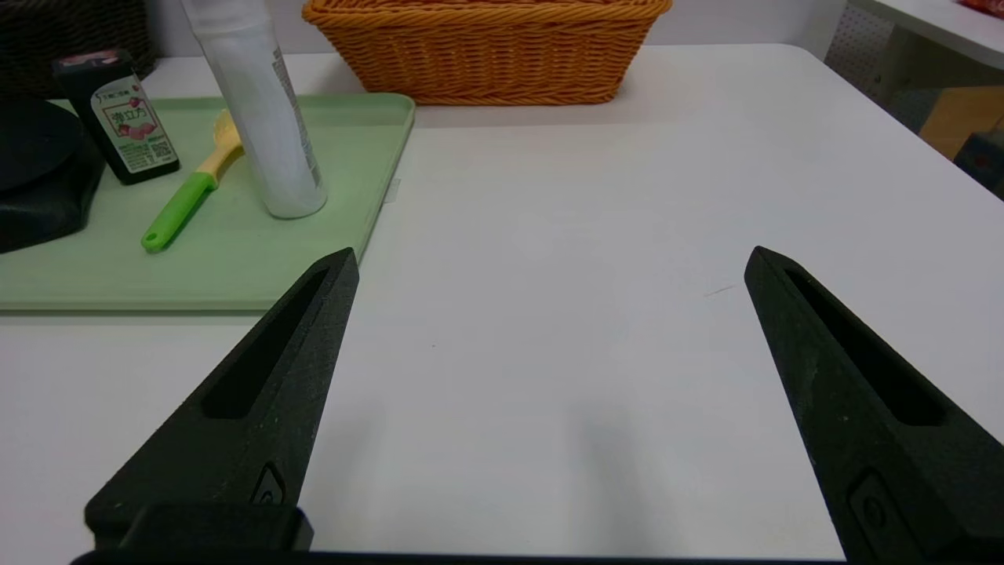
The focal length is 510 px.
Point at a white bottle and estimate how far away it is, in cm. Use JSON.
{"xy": [294, 193], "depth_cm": 31.5}
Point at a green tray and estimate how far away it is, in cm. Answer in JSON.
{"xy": [238, 256], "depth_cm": 30.1}
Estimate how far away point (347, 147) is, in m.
0.399
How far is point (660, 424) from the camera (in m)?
0.211
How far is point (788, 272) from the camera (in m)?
0.106
